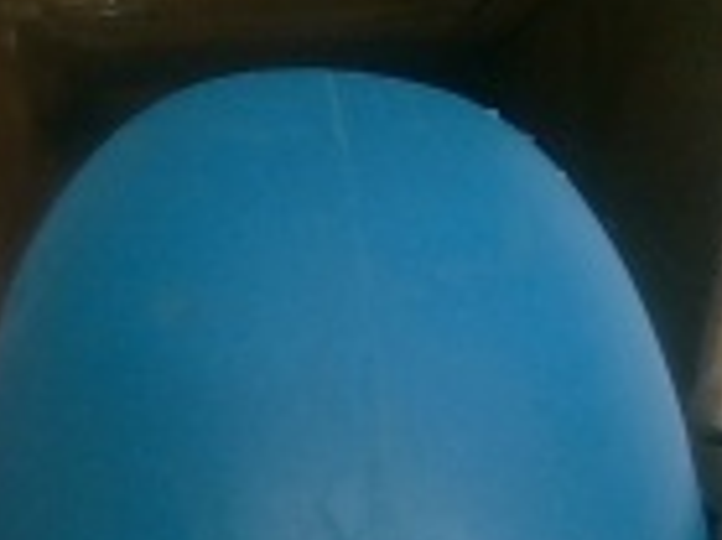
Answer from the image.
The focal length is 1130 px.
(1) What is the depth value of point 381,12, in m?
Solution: 0.205 metres
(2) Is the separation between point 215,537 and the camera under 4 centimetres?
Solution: no
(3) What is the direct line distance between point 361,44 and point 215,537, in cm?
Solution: 16.6 centimetres
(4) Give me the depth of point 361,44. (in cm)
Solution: 22.3 centimetres
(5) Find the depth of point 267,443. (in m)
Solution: 0.071 metres
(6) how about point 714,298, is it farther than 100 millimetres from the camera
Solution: yes
